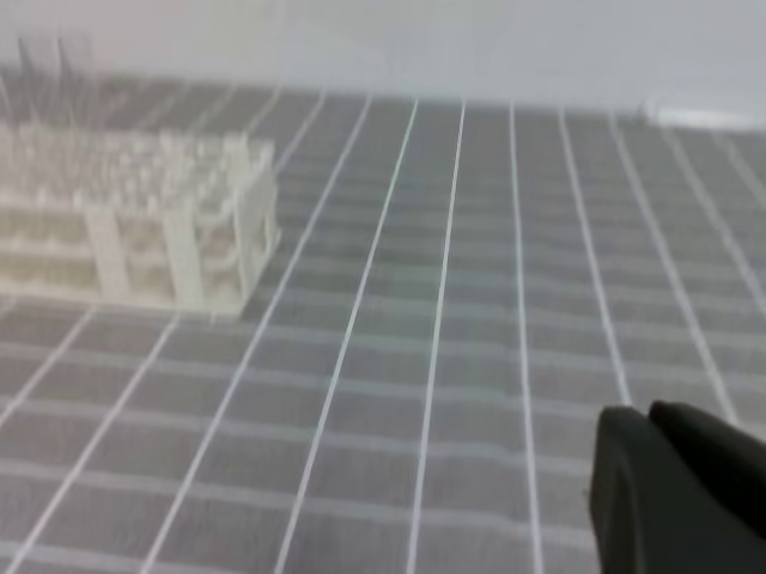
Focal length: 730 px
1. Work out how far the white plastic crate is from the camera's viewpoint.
The distance from the camera to the white plastic crate is 368 mm.
